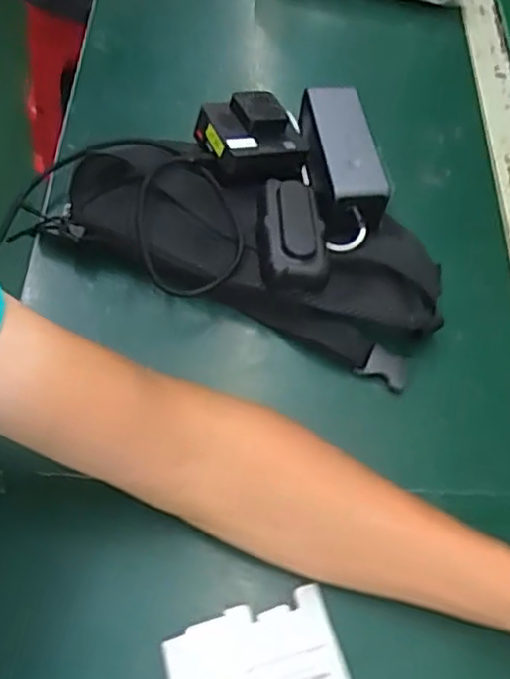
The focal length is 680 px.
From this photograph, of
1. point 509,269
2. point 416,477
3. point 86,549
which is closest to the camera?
point 86,549

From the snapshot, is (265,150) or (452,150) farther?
(452,150)

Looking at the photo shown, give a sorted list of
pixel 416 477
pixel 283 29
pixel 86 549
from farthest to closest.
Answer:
pixel 283 29, pixel 416 477, pixel 86 549

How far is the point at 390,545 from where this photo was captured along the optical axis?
0.42 metres

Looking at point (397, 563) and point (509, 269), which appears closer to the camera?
point (397, 563)

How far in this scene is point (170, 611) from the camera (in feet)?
1.44

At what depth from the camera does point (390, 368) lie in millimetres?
512

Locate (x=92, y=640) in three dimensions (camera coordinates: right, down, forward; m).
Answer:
(-0.096, 0.176, 0.427)

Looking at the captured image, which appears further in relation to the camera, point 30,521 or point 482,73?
point 482,73

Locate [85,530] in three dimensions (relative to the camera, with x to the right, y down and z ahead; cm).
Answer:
(-10.7, 11.9, 45.0)

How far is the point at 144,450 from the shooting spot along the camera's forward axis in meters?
0.40

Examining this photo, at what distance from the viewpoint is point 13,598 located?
0.43 m

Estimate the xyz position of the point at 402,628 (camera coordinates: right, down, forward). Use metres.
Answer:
(0.094, 0.180, 0.452)

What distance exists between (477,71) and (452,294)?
0.28 meters

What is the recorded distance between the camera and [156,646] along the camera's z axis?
1.404 feet

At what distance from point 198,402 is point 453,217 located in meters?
0.31

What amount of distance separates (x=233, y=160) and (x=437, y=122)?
22.5 cm

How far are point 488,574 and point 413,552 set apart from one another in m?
0.04

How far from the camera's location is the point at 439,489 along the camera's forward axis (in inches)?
19.43

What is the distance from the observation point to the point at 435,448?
504mm

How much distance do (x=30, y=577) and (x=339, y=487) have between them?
19.8 cm

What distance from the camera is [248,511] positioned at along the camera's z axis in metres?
0.43

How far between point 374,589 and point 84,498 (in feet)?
0.63
